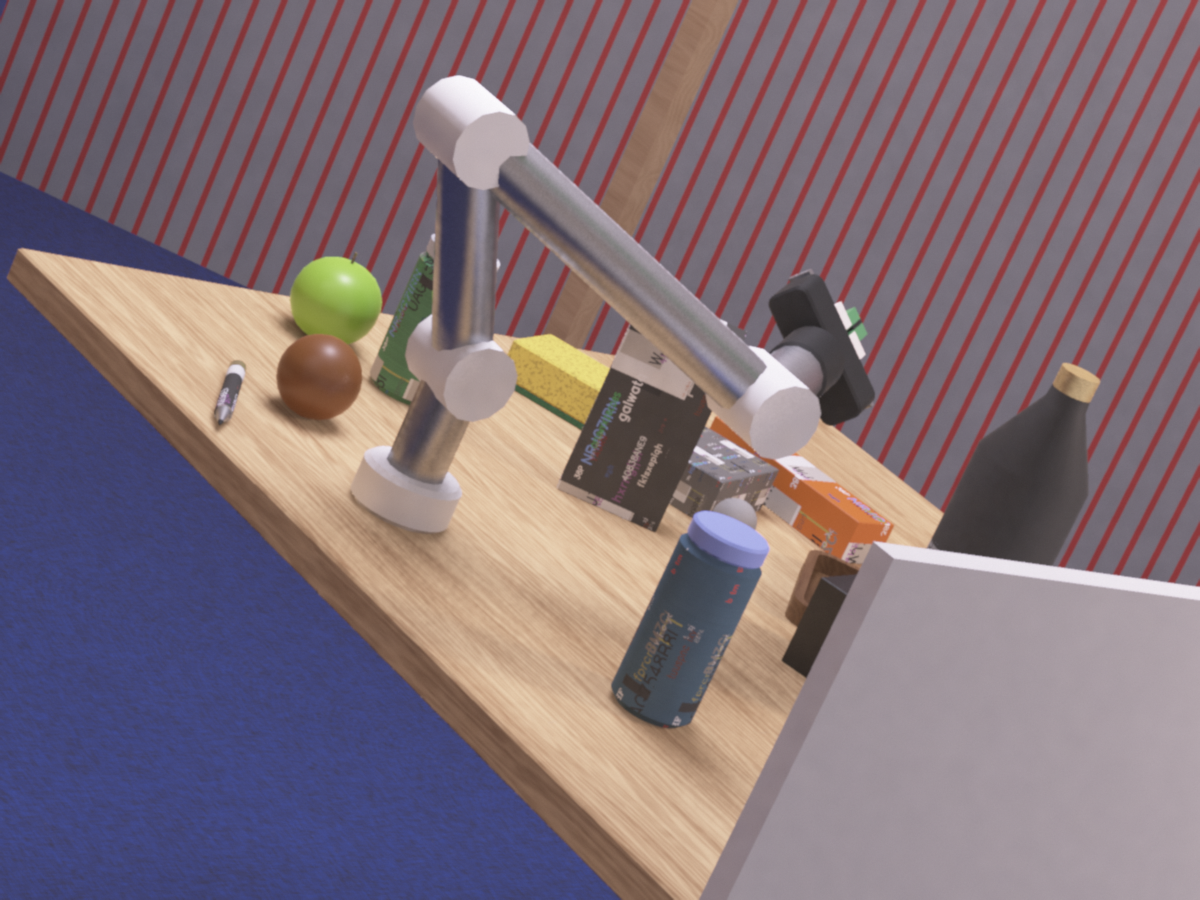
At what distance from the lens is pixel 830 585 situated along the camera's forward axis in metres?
2.59

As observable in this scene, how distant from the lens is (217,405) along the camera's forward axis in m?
2.58

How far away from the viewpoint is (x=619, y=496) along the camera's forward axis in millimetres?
2769

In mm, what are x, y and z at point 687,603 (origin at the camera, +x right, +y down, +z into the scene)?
(60, 105, 2355)

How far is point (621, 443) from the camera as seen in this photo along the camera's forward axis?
2757mm

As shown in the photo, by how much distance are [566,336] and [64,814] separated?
3.452 ft

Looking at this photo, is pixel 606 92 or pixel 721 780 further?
pixel 606 92

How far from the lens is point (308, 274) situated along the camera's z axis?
111.91 inches

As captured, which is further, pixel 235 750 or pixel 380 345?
pixel 235 750

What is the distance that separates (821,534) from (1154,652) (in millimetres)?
727

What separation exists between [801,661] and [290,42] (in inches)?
113.66

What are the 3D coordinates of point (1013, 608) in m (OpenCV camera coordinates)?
(0.253, 0.097, 2.111)

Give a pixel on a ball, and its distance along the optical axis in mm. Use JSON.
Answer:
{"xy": [319, 377], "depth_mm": 2636}

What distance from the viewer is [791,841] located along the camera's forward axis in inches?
82.61

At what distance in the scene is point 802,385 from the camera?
2.49 meters

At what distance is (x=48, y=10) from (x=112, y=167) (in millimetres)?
262

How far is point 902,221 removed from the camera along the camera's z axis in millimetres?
5240

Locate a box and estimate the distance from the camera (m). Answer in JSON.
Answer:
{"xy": [638, 434], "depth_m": 2.754}

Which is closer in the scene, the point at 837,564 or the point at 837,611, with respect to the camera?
the point at 837,611
